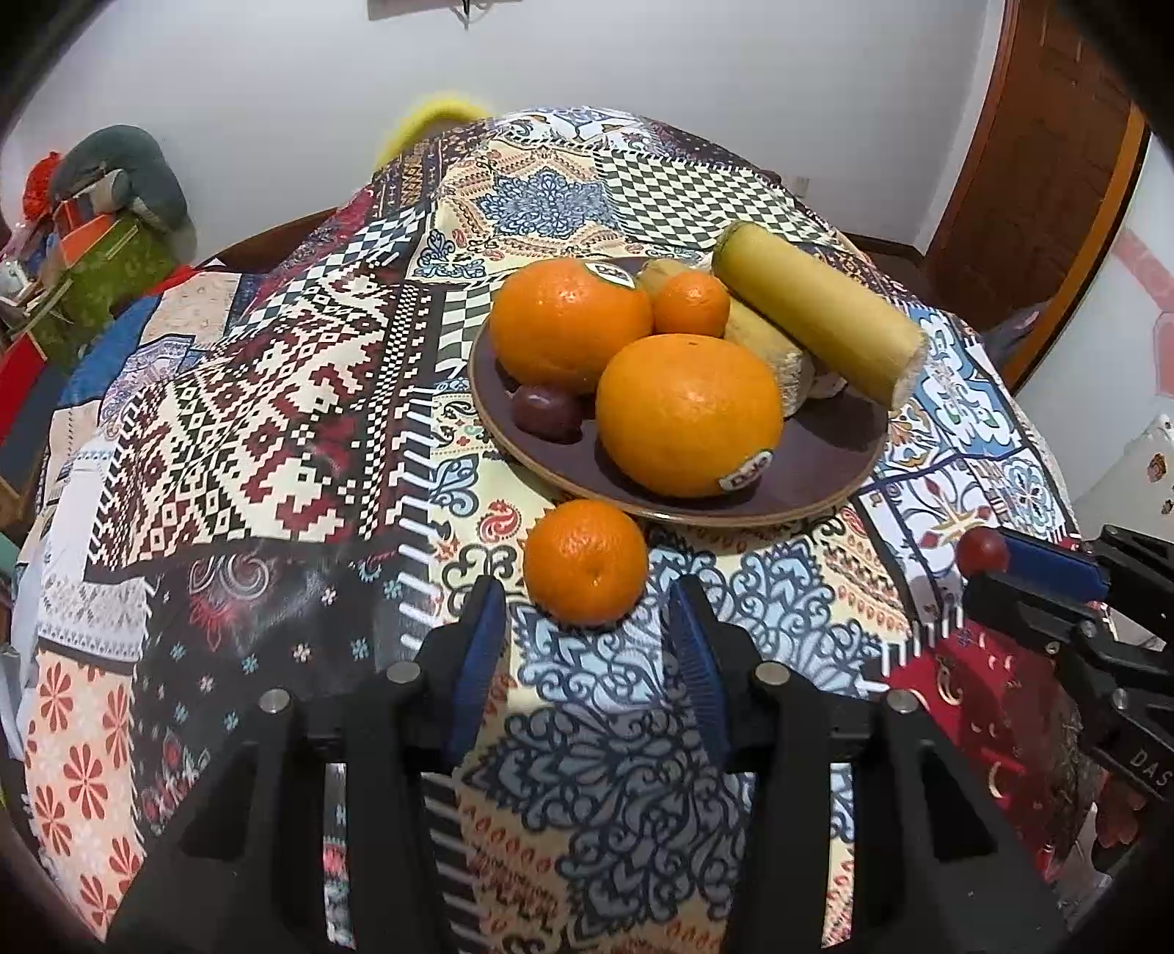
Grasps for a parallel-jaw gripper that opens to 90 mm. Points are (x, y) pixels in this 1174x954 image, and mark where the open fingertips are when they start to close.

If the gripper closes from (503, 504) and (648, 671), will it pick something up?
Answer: Yes

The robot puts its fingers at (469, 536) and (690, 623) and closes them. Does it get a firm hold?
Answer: Yes

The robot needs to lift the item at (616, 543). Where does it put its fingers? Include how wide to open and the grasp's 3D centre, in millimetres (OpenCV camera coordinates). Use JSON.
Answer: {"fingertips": [[492, 542], [670, 606]], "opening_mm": 59, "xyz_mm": [-2, 32, 137]}

